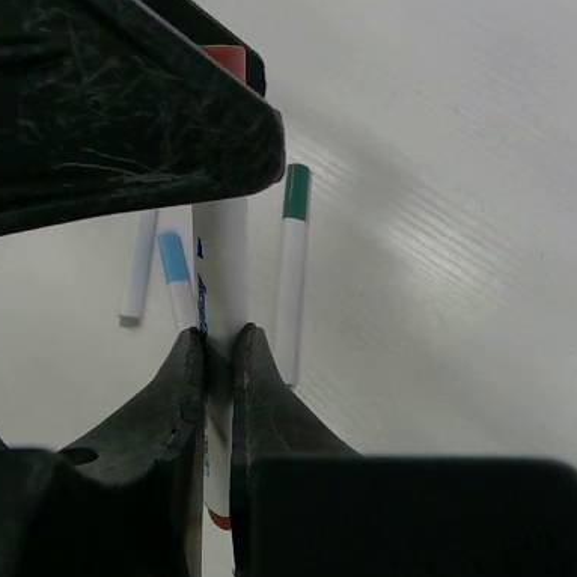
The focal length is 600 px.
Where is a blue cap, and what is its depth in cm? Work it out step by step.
Position in the image: (169, 241)
Endpoints: (168, 233), (178, 280)
Size in the image = √((178 - 168)² + (280 - 233)²) = 48 px
Physical size ≈ 2.9 cm
Distance from the camera = focal length × physical size / size in the image = 600 × 2.9 / 48 = 36.2 cm
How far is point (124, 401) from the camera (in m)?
0.343
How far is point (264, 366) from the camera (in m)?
0.113
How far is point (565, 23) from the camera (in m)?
0.281
